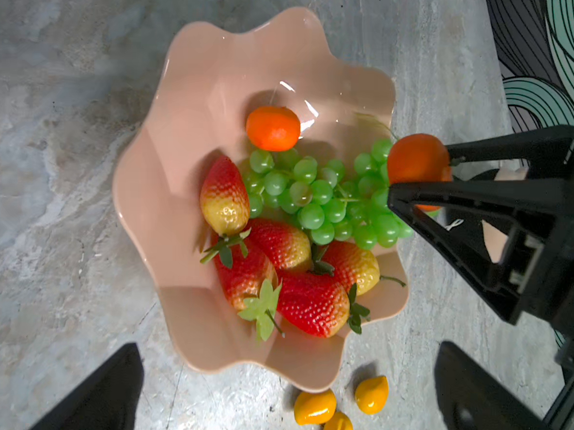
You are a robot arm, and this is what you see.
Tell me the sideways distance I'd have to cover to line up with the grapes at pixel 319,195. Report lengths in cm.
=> right: 2.3 centimeters
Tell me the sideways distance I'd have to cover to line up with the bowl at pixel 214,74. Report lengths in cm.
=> left: 5.4 centimeters
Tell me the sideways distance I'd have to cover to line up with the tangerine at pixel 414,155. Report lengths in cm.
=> right: 7.1 centimeters
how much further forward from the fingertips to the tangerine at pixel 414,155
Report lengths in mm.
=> 106 millimeters
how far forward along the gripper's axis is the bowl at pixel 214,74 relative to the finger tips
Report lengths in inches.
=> 6.9 inches
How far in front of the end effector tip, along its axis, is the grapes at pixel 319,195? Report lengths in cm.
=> 15.4 centimeters
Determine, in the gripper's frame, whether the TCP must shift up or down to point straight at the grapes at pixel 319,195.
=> down
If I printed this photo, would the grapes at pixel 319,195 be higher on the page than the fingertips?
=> yes
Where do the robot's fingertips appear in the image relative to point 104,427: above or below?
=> above
